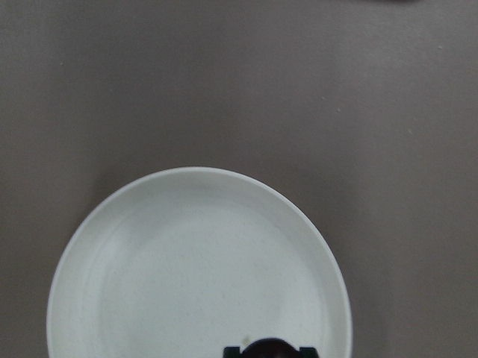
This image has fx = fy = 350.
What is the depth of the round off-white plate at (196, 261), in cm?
23.7
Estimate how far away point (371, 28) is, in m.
0.266
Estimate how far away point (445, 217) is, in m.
0.245
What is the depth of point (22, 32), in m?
0.293
